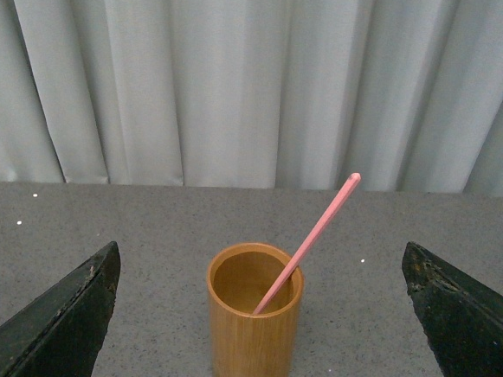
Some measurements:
**Question:** Hey, is the cup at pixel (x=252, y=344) within 40 cm of your fingertips right now? Answer yes or no.
**Answer:** yes

